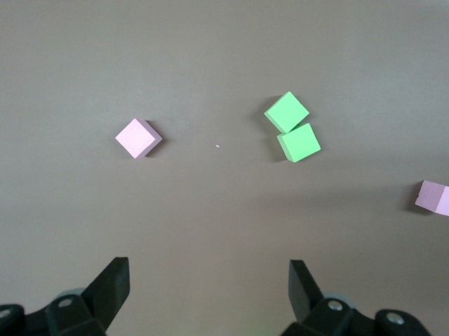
Give me the width of the green block near (287, 112), please. In cm, please. Leave out the unit.
Answer:
6.7
The green block near (287, 112) — depth (cm)? Leave out the unit.
Answer:
54.7
